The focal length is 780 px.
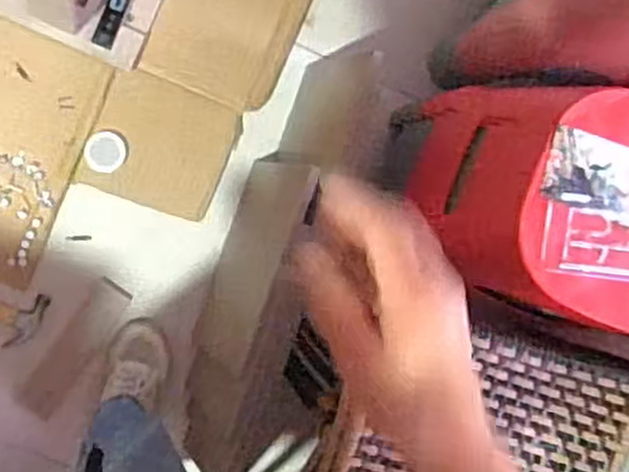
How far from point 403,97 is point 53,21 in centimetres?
65.2

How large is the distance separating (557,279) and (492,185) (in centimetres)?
13.7

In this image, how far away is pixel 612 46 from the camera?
1.08 metres

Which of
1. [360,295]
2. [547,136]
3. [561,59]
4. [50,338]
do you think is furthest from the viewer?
[50,338]

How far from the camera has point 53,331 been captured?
126.5 centimetres

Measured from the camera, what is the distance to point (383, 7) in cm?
163.9

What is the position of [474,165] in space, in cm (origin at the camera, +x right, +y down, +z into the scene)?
(20.5, -9.3, 104.4)

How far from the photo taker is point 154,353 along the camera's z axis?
1.27 meters

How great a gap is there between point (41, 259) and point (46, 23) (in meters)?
0.39

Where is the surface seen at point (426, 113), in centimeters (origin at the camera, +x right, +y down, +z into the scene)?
(17.4, -19.6, 125.9)

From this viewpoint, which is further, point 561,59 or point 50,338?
point 50,338

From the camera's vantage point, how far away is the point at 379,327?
1.249 feet

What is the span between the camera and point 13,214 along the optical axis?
1227mm

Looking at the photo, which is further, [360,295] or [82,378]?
[82,378]

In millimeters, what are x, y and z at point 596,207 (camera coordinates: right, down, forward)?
(310, -33, 912)

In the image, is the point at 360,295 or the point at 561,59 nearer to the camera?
the point at 360,295

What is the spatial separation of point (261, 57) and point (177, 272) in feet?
1.30

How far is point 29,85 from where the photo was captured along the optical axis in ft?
4.05

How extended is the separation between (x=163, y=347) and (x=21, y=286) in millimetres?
256

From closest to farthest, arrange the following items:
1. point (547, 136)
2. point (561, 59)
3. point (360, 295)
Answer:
point (360, 295), point (547, 136), point (561, 59)

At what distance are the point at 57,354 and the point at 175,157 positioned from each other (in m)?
0.38

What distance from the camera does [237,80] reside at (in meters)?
1.33

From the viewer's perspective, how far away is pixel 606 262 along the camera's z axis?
0.94m
